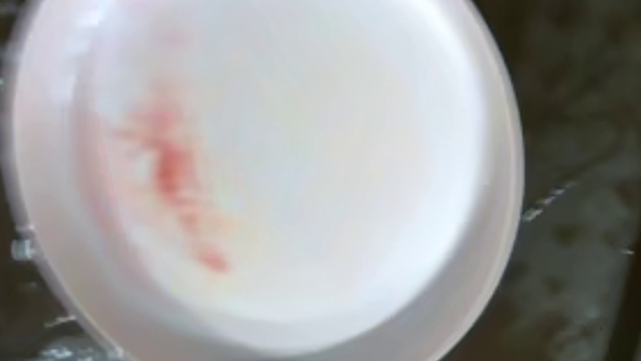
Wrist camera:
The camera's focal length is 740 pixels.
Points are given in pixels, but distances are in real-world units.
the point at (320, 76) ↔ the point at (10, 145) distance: 136mm
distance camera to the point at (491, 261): 265mm
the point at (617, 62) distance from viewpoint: 240mm
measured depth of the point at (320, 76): 271mm
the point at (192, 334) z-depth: 307mm
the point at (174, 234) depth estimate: 301mm
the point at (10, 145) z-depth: 315mm
